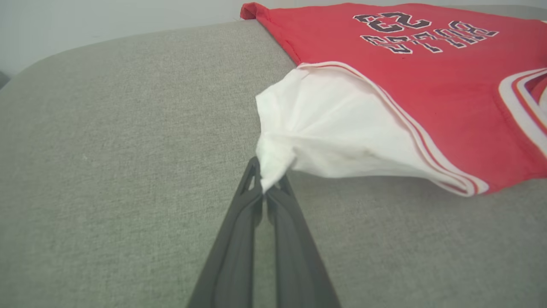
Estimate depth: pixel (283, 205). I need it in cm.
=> ~7.3 centimetres
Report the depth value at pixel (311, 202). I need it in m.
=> ~0.138 metres
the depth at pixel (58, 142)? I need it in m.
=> ~0.176 metres
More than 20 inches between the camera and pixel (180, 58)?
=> No
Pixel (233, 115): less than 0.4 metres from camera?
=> Yes
